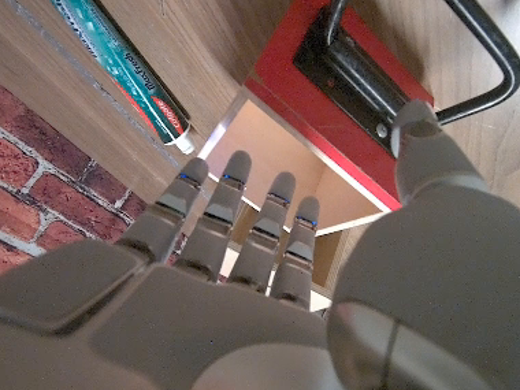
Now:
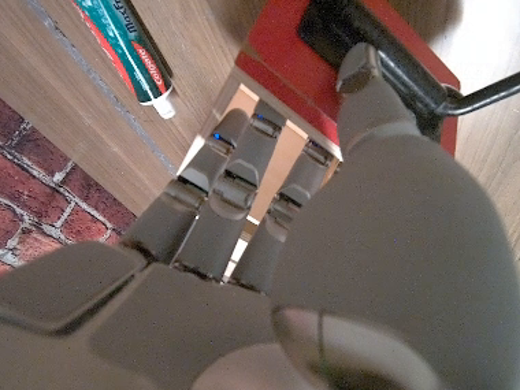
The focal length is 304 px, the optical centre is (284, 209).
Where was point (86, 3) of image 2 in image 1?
[114, 72]
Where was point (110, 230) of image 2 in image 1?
hidden
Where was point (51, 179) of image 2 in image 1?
[113, 206]
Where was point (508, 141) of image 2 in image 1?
[493, 155]
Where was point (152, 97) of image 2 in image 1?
[173, 138]
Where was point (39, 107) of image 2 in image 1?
[99, 148]
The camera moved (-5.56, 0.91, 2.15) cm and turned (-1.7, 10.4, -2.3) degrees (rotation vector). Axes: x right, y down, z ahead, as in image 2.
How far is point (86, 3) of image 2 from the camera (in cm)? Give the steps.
Match in image 1: (114, 72)
Lens distortion: small, but non-square pixels can throw off triangulation
Depth by eye ≈ 23.2 cm
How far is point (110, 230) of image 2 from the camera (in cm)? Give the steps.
Match in image 1: hidden, so can't triangulate
Depth by eye ≈ 66.7 cm
